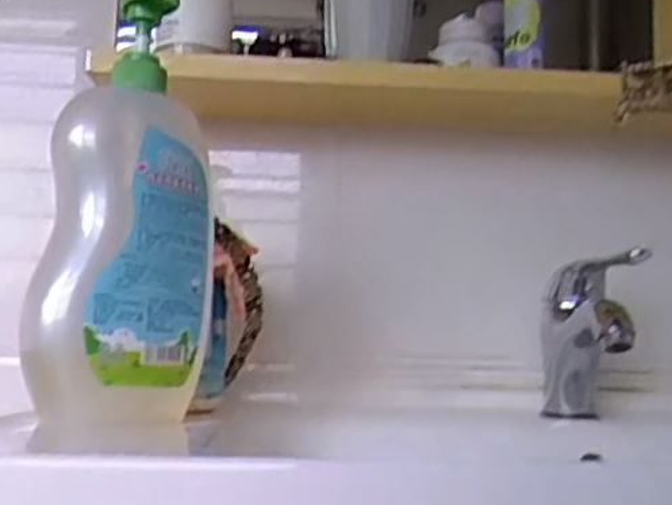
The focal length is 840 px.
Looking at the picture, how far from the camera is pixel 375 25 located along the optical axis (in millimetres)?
705

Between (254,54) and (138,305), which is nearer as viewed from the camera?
(138,305)

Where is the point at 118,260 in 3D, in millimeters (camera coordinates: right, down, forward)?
(-130, 5, 503)

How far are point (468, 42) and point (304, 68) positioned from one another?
0.15 metres

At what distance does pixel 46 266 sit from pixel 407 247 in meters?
0.39

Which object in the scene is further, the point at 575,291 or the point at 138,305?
the point at 575,291

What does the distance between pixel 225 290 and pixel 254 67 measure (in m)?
0.20

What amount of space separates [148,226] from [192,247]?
3.5cm

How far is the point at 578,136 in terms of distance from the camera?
73.1cm

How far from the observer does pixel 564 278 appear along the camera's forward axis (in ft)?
2.31

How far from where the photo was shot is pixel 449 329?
802 mm

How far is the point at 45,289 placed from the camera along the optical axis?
0.50 metres

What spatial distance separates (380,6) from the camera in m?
0.70

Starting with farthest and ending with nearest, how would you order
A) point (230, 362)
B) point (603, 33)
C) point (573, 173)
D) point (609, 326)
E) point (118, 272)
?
1. point (603, 33)
2. point (573, 173)
3. point (230, 362)
4. point (609, 326)
5. point (118, 272)

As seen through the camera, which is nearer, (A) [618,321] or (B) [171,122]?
(B) [171,122]

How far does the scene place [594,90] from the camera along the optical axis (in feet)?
2.30

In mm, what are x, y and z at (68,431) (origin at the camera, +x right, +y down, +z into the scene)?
(-159, 106, 501)

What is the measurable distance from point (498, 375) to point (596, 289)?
0.13 m

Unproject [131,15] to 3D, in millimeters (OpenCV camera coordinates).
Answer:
(-135, -157, 562)

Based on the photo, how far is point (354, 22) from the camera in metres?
0.71

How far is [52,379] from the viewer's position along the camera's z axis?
49.8 cm

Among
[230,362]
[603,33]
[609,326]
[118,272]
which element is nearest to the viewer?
[118,272]

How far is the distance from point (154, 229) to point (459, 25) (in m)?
0.38
